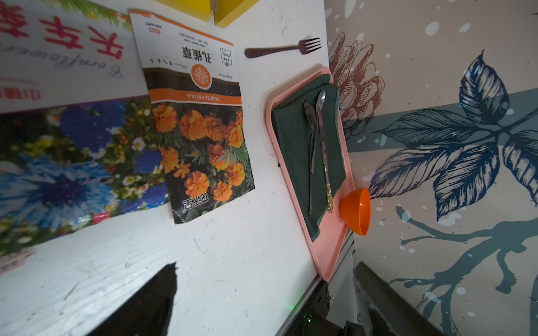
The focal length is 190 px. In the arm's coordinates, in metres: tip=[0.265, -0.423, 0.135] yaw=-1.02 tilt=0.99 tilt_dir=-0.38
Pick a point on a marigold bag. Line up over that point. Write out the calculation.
Marigold bag: at (201, 145)
Spot straight below the gripper: (163, 229)
Gap right in the picture ≈ 0.033 m
Gap up in the picture ≈ 0.075 m
Picture right, in the arm's axes = (cos(yaw), sin(yaw)) = (cos(-1.02), sin(-1.02)) = (0.523, -0.852)
Picture up, in the arm's axes = (-sin(yaw), cos(yaw)) = (0.852, 0.523)
Move = gap right × picture right + gap up × picture up = 0.033 × (0.523, -0.852) + 0.075 × (0.852, 0.523) = (0.081, 0.011) m
Goal = tip + move = (0.265, -0.423) + (0.081, 0.011) = (0.346, -0.412) m
Distance to move = √(0.081² + 0.011²) = 0.082 m
Lined up already (within 0.02 m)? 0.082 ≥ 0.02, so no
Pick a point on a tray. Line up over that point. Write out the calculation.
Tray: at (327, 250)
Spot straight below the gripper: (163, 229)
Gap right in the picture ≈ 0.353 m
Gap up in the picture ≈ -0.116 m
Picture right, in the arm's axes = (cos(yaw), sin(yaw)) = (cos(-1.02), sin(-1.02)) = (0.523, -0.852)
Picture up, in the arm's axes = (-sin(yaw), cos(yaw)) = (0.852, 0.523)
Move = gap right × picture right + gap up × picture up = 0.353 × (0.523, -0.852) + (-0.116) × (0.852, 0.523) = (0.086, -0.361) m
Goal = tip + move = (0.265, -0.423) + (0.086, -0.361) = (0.351, -0.784) m
Distance to move = √(0.086² + (-0.361)²) = 0.371 m
Lined up already (within 0.02 m)? 0.371 ≥ 0.02, so no
